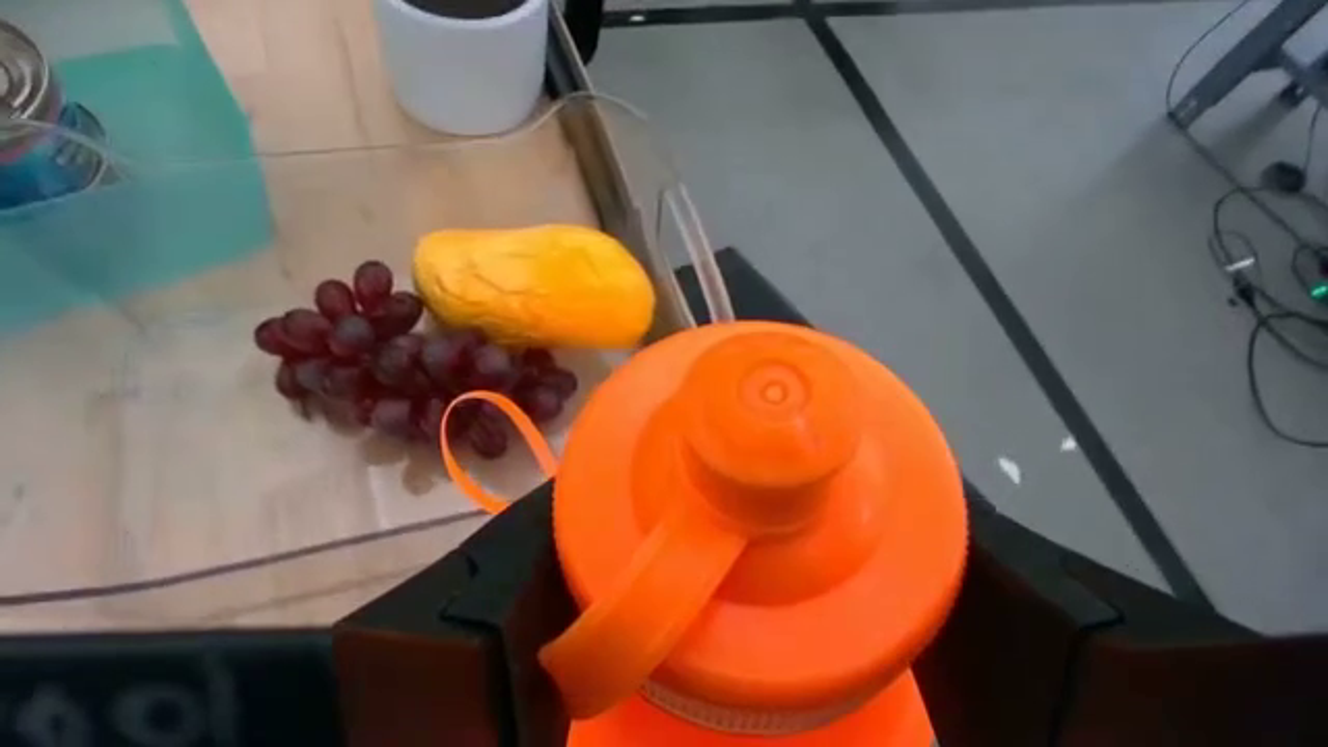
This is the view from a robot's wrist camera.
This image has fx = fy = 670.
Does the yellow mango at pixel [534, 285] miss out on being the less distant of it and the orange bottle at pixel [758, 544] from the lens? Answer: yes
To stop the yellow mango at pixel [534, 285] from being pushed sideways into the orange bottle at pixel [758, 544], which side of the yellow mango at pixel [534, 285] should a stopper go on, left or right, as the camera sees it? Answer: right
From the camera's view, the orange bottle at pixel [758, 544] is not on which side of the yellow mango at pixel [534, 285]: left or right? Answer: left
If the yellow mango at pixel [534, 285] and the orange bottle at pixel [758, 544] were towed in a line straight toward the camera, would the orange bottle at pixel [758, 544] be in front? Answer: yes
